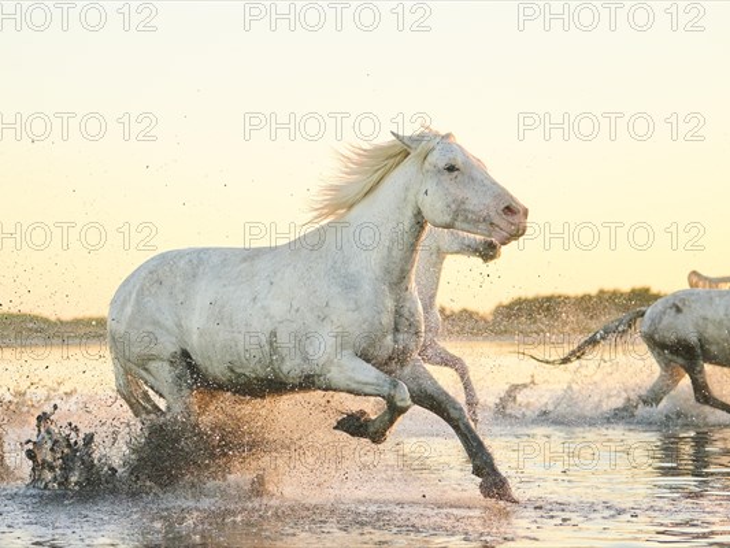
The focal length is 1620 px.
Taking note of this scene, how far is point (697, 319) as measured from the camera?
1769cm

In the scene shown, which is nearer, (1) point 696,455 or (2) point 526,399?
(1) point 696,455

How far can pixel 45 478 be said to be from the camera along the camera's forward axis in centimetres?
1085

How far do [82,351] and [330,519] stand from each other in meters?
29.4

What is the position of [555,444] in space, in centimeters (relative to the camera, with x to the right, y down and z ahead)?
(171, 154, 1460)

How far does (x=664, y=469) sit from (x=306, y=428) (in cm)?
293

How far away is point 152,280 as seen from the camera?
10855mm

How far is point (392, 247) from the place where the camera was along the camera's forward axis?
388 inches

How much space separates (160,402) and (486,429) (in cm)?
383

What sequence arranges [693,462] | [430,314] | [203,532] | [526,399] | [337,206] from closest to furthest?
1. [203,532]
2. [337,206]
3. [693,462]
4. [430,314]
5. [526,399]

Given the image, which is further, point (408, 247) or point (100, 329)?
point (100, 329)

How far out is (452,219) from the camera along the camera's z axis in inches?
379

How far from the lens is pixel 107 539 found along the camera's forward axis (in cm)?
852

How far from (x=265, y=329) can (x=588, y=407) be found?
8747mm

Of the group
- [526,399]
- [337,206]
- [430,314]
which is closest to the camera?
[337,206]

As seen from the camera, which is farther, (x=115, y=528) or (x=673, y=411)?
(x=673, y=411)

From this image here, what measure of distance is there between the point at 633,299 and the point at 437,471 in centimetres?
2157

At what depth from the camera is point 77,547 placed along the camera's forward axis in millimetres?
8215

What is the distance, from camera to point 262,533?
28.4 ft

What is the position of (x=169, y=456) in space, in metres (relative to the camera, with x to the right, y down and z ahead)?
(-1.25, 1.17, 10.40)

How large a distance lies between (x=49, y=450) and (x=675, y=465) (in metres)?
4.84

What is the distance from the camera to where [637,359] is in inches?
846

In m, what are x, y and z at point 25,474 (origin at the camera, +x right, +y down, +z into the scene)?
(-2.54, 1.50, 12.14)
